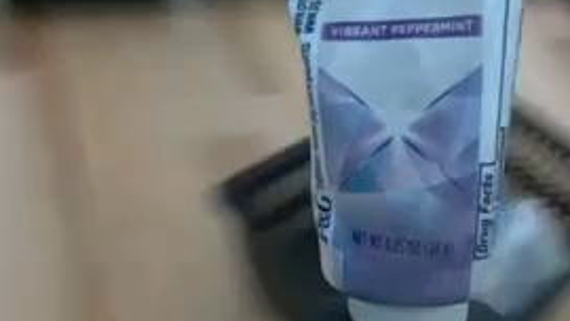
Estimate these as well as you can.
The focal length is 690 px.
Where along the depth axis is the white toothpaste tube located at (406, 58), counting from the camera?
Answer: The white toothpaste tube located at (406, 58) appears at a camera distance of 8.9 cm.
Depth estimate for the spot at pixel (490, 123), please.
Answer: Seen from the camera, the spot at pixel (490, 123) lies at a depth of 8.8 cm.
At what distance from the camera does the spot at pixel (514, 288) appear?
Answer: Looking through the camera, the spot at pixel (514, 288) is about 26.4 cm away.
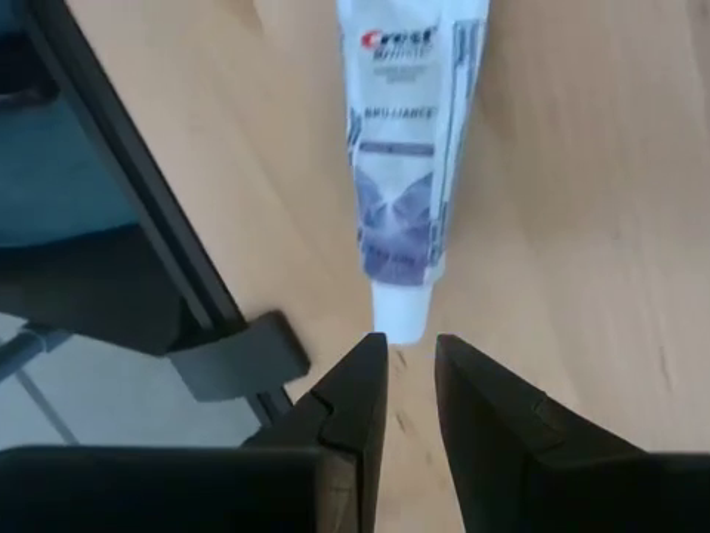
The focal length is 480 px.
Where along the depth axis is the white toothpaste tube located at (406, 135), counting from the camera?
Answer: The white toothpaste tube located at (406, 135) appears at a camera distance of 11.5 cm.
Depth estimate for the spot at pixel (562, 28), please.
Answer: Seen from the camera, the spot at pixel (562, 28) lies at a depth of 10.7 cm.
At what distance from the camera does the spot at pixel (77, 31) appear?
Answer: Looking through the camera, the spot at pixel (77, 31) is about 15.0 cm away.
